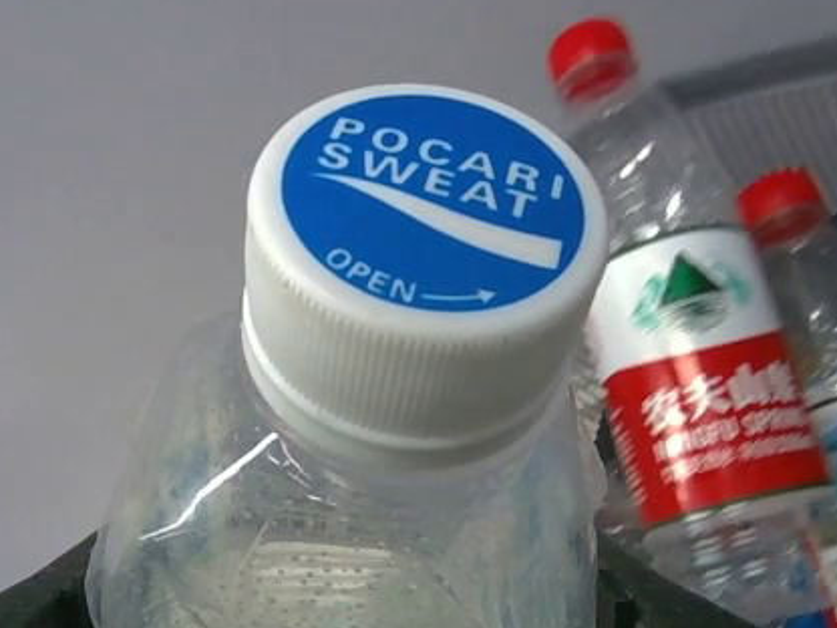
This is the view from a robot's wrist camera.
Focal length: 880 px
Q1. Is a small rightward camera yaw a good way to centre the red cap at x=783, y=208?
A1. Yes

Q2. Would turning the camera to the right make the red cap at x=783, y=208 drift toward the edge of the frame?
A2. No

